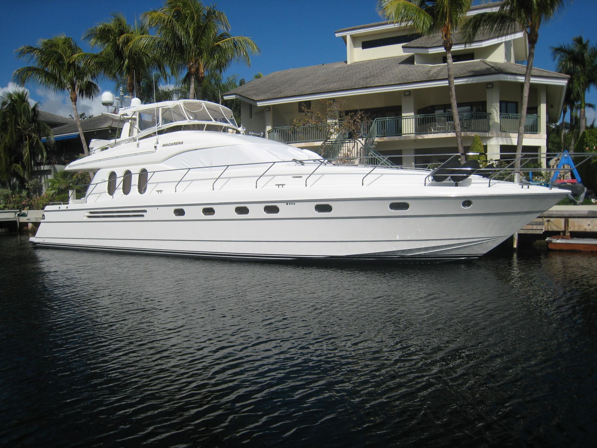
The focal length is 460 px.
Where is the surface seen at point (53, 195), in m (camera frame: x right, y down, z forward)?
(-12.86, -1.50, 24.23)

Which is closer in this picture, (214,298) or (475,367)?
(475,367)

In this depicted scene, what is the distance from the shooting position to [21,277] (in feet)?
32.8

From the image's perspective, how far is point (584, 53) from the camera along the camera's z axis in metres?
36.2

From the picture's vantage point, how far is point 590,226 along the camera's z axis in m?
12.7

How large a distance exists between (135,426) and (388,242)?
6.71 meters

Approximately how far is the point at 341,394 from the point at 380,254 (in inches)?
224

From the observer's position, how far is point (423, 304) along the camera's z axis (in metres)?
6.97

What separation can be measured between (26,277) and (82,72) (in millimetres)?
17430

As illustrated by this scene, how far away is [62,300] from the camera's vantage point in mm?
7773

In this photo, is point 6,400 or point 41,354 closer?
point 6,400

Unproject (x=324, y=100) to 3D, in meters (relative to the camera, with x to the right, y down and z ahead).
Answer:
(1.30, -6.30, 23.56)

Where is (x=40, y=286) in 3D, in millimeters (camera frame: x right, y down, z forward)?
(-5020, 1221, 8992)

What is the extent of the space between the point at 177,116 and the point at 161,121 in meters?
0.62

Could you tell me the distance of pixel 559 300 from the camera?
7.20 metres

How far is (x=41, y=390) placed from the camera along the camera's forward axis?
446 centimetres

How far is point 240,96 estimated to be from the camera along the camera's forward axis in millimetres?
24516

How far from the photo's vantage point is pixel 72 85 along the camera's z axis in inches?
949

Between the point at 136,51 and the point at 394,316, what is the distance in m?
20.5

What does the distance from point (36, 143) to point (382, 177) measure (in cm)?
2956

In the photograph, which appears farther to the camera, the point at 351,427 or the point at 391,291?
the point at 391,291

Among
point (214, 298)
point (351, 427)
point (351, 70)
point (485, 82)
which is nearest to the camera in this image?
point (351, 427)

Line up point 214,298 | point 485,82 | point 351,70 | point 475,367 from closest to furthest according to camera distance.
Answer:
1. point 475,367
2. point 214,298
3. point 485,82
4. point 351,70
